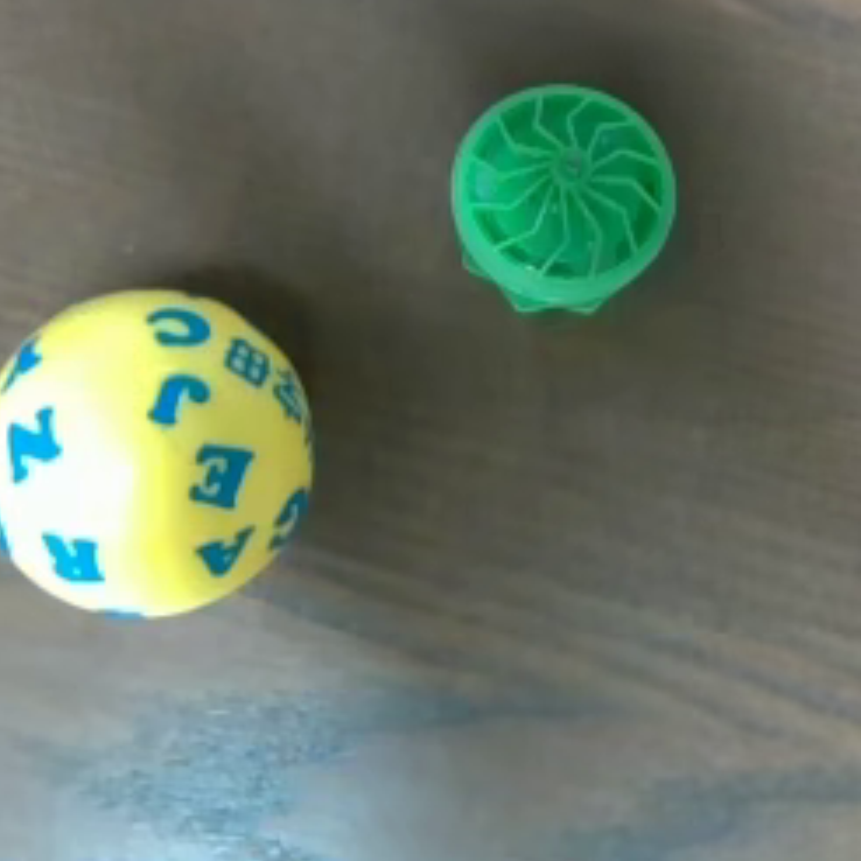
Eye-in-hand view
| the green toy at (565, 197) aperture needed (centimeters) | 5 |
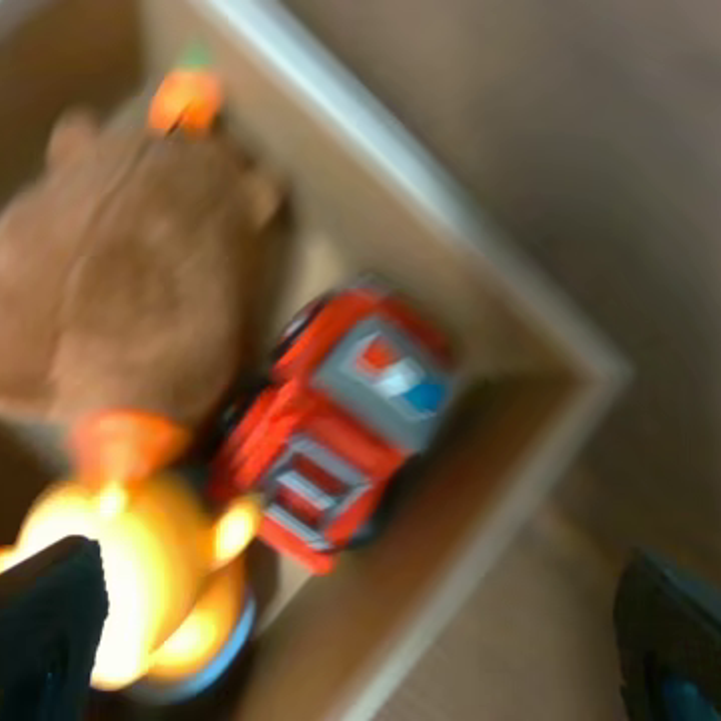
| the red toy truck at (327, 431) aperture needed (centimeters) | 5 |
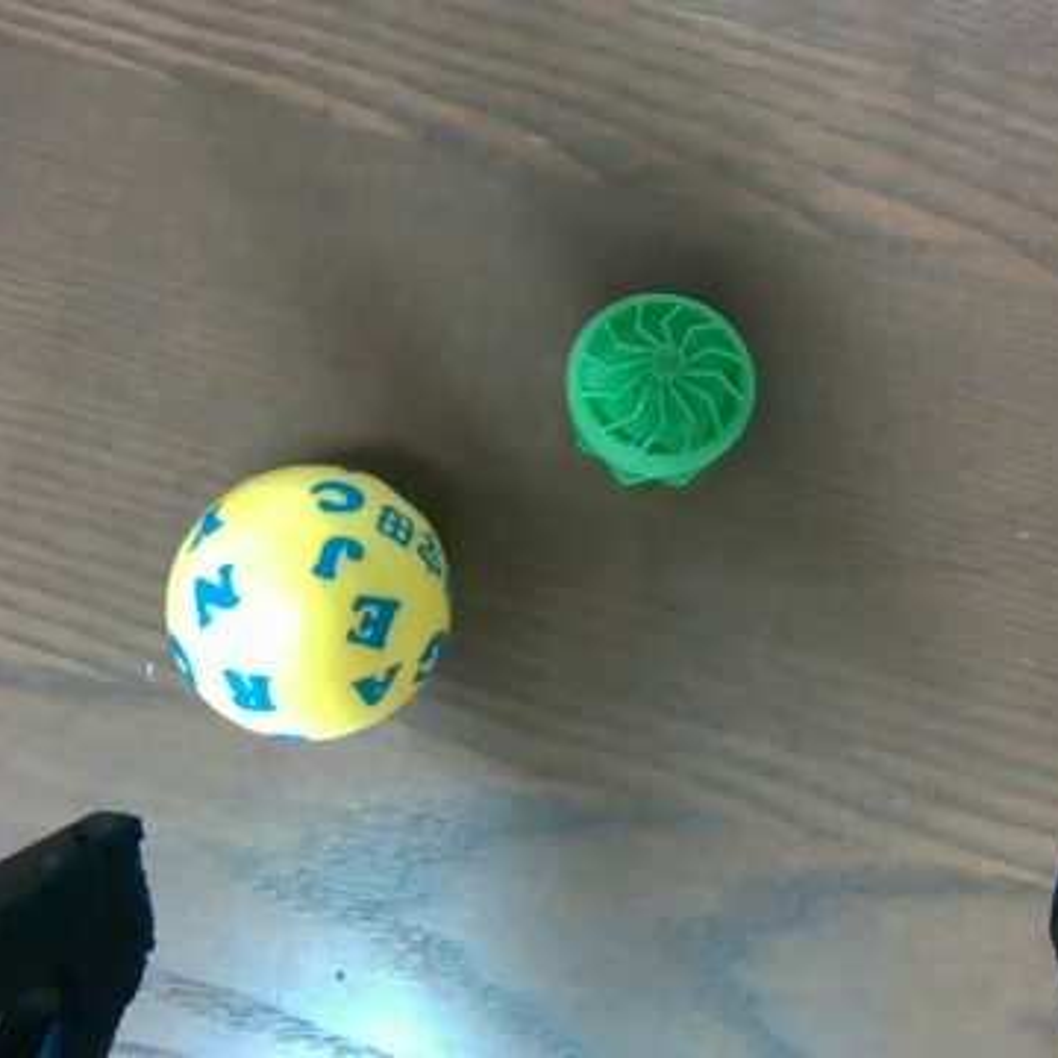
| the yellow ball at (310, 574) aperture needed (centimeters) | 6 |
